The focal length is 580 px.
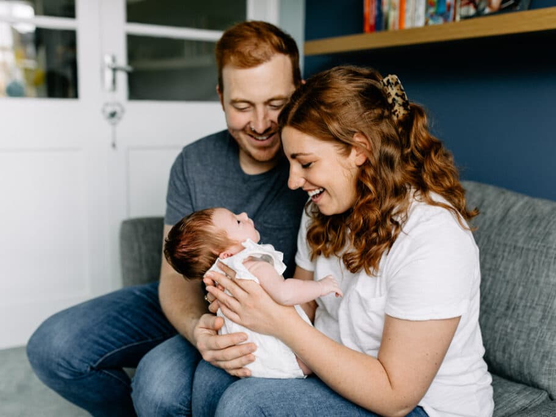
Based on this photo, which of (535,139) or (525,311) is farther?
(535,139)

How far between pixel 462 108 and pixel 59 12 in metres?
1.86

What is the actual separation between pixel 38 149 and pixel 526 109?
2091mm

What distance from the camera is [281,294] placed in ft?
4.16

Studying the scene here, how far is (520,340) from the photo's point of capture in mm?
1444

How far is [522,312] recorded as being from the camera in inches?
57.1

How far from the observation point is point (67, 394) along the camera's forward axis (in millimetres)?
1711

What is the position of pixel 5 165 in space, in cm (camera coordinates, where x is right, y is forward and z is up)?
(-124, 267, 20)

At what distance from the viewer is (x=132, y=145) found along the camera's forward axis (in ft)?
9.55

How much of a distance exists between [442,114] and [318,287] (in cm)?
127

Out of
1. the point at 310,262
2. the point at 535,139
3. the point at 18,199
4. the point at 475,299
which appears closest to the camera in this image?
the point at 475,299

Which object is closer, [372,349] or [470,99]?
[372,349]

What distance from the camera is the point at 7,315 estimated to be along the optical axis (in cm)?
277

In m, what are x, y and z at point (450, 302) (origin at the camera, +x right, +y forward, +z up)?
(0.33, 1.12, -0.18)

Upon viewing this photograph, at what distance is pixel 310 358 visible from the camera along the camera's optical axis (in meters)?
1.18

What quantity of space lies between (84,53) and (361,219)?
6.58ft

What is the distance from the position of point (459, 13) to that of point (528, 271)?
95 centimetres

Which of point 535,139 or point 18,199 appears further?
point 18,199

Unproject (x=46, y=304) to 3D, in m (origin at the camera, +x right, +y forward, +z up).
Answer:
(-1.13, 2.85, -0.47)

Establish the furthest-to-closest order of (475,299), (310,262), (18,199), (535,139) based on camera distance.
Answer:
(18,199)
(535,139)
(310,262)
(475,299)

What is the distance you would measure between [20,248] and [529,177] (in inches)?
87.9

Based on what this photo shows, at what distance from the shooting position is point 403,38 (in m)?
2.08

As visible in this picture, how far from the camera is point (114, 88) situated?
283 cm
